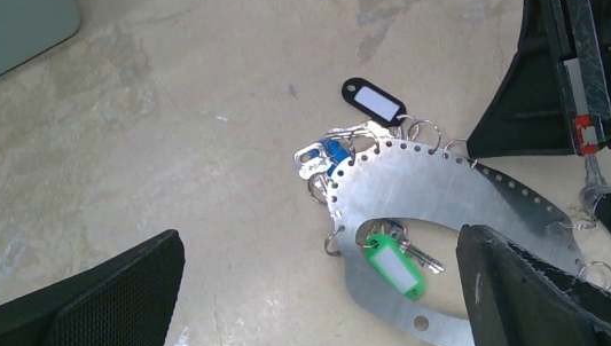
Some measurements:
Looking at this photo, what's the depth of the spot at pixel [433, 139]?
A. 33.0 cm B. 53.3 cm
A. 33.0 cm
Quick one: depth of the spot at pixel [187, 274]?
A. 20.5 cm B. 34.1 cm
B. 34.1 cm
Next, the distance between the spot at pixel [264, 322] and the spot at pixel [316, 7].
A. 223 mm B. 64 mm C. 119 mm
A. 223 mm
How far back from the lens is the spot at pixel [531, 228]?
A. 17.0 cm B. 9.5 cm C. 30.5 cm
C. 30.5 cm
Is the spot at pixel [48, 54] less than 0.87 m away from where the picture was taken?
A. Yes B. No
A. Yes
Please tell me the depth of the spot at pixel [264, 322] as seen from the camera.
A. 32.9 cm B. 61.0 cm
A. 32.9 cm
